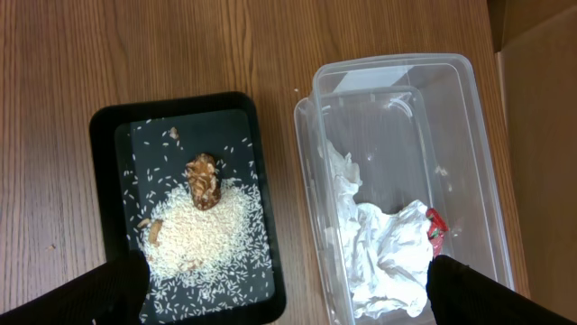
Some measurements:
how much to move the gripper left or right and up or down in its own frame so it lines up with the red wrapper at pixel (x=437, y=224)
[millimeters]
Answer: 183 mm right, 154 mm down.
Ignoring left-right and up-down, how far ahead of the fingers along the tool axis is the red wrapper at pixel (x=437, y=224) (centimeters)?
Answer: Approx. 22.1 cm.
